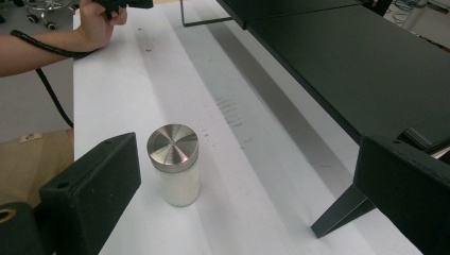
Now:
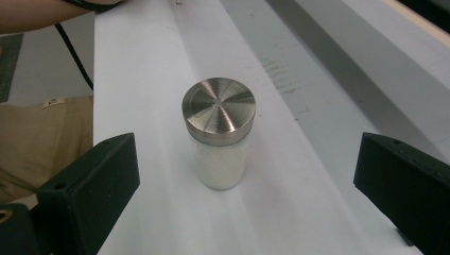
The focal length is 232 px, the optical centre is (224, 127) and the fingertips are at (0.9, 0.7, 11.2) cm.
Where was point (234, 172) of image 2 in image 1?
[189, 192]
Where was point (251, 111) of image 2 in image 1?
[195, 146]
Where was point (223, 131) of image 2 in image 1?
[177, 162]
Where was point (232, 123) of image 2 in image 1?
[183, 156]
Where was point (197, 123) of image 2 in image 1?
[158, 158]
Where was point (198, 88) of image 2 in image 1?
[158, 133]
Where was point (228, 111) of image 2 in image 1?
[180, 147]
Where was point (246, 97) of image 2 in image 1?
[192, 137]
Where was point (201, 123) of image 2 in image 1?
[160, 158]
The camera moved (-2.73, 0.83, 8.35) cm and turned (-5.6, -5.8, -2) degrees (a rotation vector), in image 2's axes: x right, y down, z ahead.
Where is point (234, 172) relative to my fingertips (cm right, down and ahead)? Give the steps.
Same point in image 1: (189, 192)
Lens distortion: small
Without the rotation = (189, 192) rotated by (5.6, 5.8, 2) degrees = (211, 167)
Parallax in x = 211 - 234 = -23 px
Pixels from centre = 211 - 224 = -13 px
Depth = (focal length · move right - pixels from centre · move ahead) / parallax = (232 · (-2.73) - (-13) · 8.35) / (-23) = (-633.36 - (-108.55)) / (-23) = -524.81 / (-23) = 22.8 cm
Right of the camera = (x - centre x) · depth / focal length = (234 - 224) · 22.8 / 232 = 1.0 cm
Down from the camera = (y - centre y) · depth / focal length = (172 - 127) · 22.8 / 232 = 4.4 cm
Offset = (right, down, depth) - fingertips = (1.0, 4.4, 22.8) - (0.9, 0.7, 11.2) = (0.1, 3.7, 11.6) cm
Between the fingers? no
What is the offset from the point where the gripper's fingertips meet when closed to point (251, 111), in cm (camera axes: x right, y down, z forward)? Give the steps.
Same point in image 1: (195, 146)
Lens distortion: small
Without the rotation = (195, 146) rotated by (5.6, 5.8, 2) degrees = (218, 123)
Parallax in x = 218 - 251 = -33 px
Pixels from centre = 218 - 224 = -6 px
Depth = (focal length · move right - pixels from centre · move ahead) / parallax = (232 · (-2.73) - (-6) · 8.35) / (-33) = (-633.36 - (-50.1)) / (-33) = -583.26 / (-33) = 17.7 cm
Right of the camera = (x - centre x) · depth / focal length = (251 - 224) · 17.7 / 232 = 2.1 cm
Down from the camera = (y - centre y) · depth / focal length = (111 - 127) · 17.7 / 232 = -1.2 cm
Offset = (right, down, depth) - fingertips = (2.1, -1.2, 17.7) - (0.9, 0.7, 11.2) = (1.2, -1.9, 6.5) cm
Between the fingers? no
